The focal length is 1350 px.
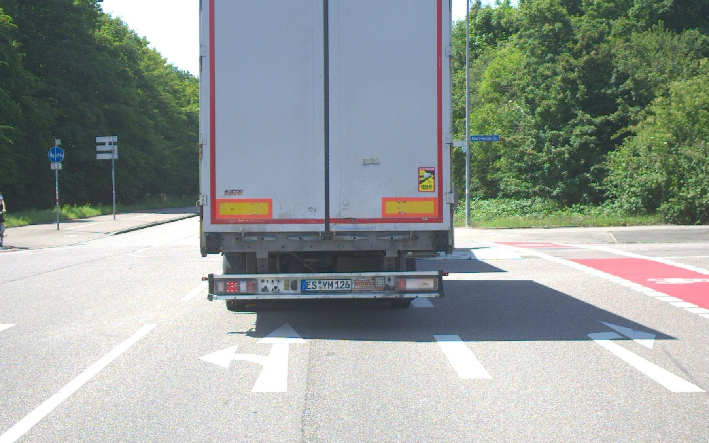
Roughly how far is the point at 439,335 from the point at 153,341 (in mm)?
2824

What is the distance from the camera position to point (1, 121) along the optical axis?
64.7 meters

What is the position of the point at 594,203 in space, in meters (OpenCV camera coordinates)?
(9.08, -0.67, 51.25)

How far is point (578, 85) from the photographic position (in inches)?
1948

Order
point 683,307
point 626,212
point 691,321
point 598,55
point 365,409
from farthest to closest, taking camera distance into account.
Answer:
point 598,55, point 626,212, point 683,307, point 691,321, point 365,409

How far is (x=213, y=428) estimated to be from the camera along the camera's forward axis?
28.4 feet

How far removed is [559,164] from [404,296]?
3767cm

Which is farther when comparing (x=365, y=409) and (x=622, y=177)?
(x=622, y=177)

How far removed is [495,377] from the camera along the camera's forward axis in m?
10.8

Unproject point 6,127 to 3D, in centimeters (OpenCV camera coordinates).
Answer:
(-1861, -502, 7232)

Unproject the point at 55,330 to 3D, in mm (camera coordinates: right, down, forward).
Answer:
(-3119, 1124, 14135)

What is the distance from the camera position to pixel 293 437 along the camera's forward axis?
27.1 feet

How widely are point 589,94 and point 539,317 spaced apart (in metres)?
35.4

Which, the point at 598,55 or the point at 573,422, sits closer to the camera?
the point at 573,422

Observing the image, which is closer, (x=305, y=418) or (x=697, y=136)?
(x=305, y=418)

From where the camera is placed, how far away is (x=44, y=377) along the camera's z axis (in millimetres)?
10662

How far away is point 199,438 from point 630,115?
138 ft

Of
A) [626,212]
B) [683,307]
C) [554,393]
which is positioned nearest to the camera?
[554,393]

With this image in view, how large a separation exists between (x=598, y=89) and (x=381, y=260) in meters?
35.8

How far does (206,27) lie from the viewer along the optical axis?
12963mm

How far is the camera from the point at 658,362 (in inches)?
463

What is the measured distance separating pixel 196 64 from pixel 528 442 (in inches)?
239

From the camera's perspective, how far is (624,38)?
54.3 meters
